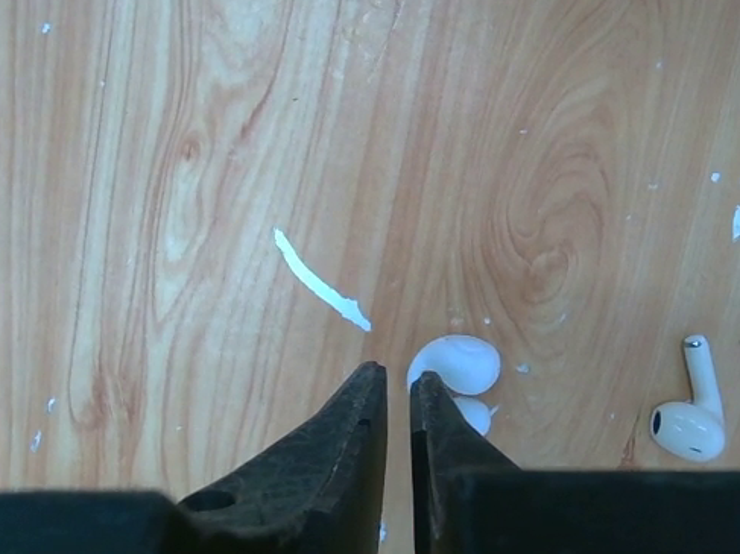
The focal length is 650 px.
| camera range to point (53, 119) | 16.2 cm. |
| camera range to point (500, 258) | 16.3 cm. |
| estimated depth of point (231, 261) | 16.6 cm. |
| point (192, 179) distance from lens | 16.3 cm. |
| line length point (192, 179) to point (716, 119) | 12.9 cm. |
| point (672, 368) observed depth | 16.6 cm. |
